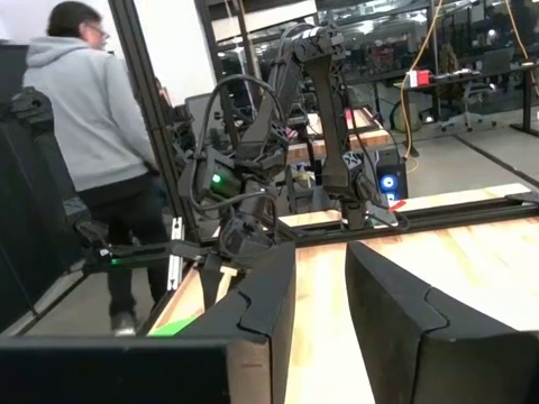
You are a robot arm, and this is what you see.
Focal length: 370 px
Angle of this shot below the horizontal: 20 deg
